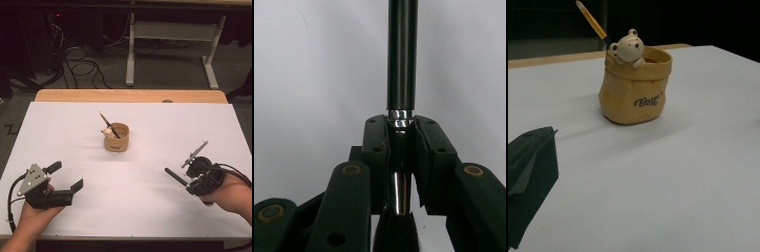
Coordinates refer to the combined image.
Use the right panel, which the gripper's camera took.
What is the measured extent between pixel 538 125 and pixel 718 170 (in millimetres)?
199

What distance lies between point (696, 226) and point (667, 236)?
0.084 ft

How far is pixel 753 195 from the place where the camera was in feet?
0.66

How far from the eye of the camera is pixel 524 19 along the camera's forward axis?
4.966 feet

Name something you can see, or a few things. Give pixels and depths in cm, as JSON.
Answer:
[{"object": "little bear", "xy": [628, 47], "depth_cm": 21.9}, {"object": "tan holder", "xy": [635, 87], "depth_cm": 24.8}]

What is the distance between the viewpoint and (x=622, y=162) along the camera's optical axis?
0.22m

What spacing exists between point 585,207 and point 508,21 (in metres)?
1.67

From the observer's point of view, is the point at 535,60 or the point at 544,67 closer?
the point at 544,67

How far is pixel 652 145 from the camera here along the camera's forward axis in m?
0.25

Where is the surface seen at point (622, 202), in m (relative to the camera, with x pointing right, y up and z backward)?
(-0.009, -0.061, -0.183)

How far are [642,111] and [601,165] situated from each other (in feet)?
0.28

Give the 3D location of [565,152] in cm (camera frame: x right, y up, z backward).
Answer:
(-6.8, -2.6, -22.5)

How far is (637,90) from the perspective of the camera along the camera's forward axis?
25.0cm

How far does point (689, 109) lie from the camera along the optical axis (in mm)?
327

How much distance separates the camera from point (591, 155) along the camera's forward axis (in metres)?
0.23

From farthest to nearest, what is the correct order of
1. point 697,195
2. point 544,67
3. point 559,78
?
point 544,67, point 559,78, point 697,195

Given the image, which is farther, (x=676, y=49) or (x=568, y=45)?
(x=568, y=45)

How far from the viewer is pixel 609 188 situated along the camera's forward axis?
0.634 feet
